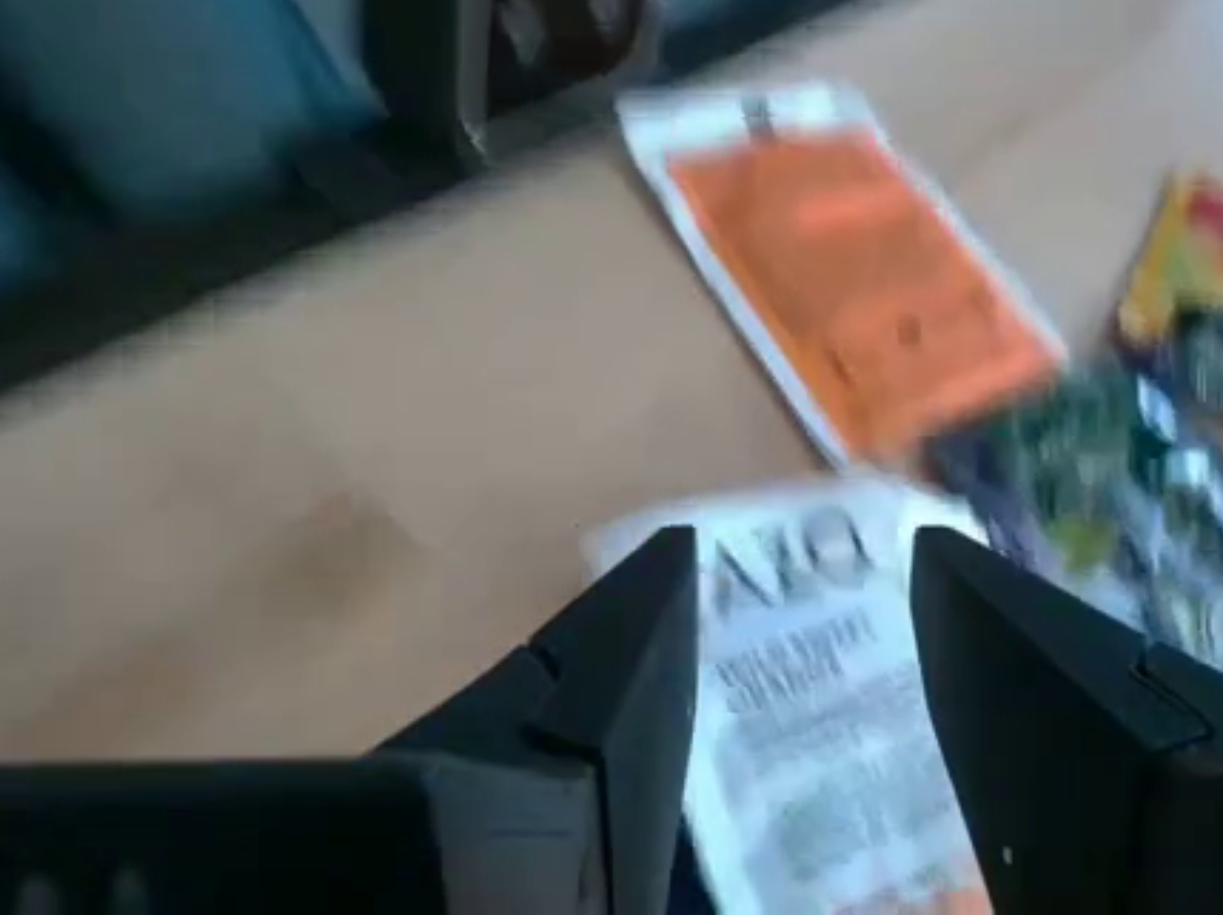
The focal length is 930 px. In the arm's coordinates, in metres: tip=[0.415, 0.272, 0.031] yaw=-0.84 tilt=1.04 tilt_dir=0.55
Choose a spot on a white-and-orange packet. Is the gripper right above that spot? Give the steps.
White-and-orange packet: at (802, 676)
Where the gripper would land: (759, 640)
Gap right in the picture ~ 0.007 m
Gap up in the picture ~ -0.005 m
Picture right, in the arm's axes = (cos(yaw), sin(yaw)) = (cos(-0.84), sin(-0.84)) = (0.667, -0.745)
Picture up, in the arm's axes = (-sin(yaw), cos(yaw)) = (0.745, 0.667)
Move = gap right * picture right + gap up * picture up = 0.007 * (0.667, -0.745) + (-0.005) * (0.745, 0.667) = (0.001, -0.009) m
Target = tip + move = (0.415, 0.272) + (0.001, -0.009) = (0.416, 0.263) m
Distance to move = sqrt(0.001**2 + (-0.009)**2) = 0.009 m
Lined up (within 0.02 m)? 0.009 < 0.02, so yes
